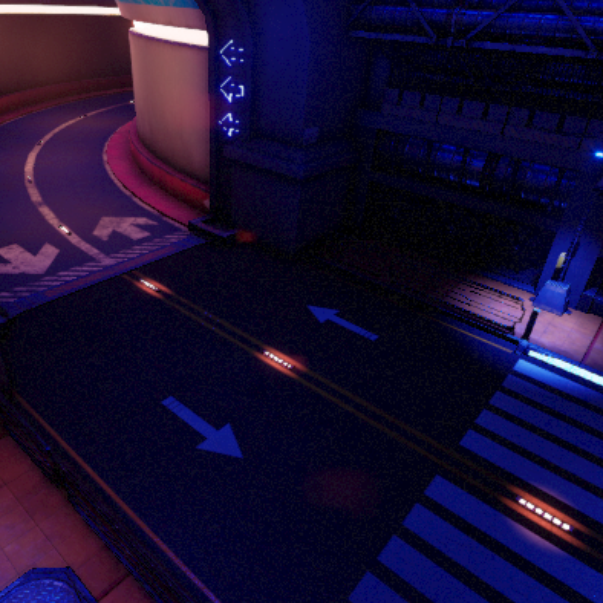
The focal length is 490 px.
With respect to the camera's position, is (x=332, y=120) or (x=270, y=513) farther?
(x=332, y=120)

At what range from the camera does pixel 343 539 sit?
10490mm

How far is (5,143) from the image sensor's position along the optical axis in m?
33.8

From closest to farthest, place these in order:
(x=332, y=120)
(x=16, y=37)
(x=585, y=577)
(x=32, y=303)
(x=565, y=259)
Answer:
(x=585, y=577) < (x=32, y=303) < (x=565, y=259) < (x=332, y=120) < (x=16, y=37)

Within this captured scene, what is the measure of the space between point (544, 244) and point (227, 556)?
651 inches

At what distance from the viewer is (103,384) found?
1367cm

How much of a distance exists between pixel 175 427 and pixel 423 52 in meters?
17.7

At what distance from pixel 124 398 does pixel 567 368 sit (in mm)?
13641

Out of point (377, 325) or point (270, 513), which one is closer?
point (270, 513)

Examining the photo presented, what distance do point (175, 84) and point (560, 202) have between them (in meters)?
18.4

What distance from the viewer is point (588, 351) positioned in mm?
17068

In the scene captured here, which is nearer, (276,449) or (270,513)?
(270,513)

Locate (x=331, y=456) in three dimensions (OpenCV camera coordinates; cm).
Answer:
(69, 384, 1233)

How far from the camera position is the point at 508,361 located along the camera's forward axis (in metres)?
16.5

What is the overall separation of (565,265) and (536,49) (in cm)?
748

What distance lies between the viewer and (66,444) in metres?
11.8

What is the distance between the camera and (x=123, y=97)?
172 feet

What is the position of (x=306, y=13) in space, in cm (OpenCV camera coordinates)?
(13, -1013, 1701)

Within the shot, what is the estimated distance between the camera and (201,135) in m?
23.9

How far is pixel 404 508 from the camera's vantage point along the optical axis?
37.1 ft

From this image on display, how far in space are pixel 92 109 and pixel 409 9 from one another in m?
38.0

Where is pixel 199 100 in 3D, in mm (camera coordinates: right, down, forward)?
(-4972, -9707, 23071)

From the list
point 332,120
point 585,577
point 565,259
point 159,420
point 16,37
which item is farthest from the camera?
point 16,37
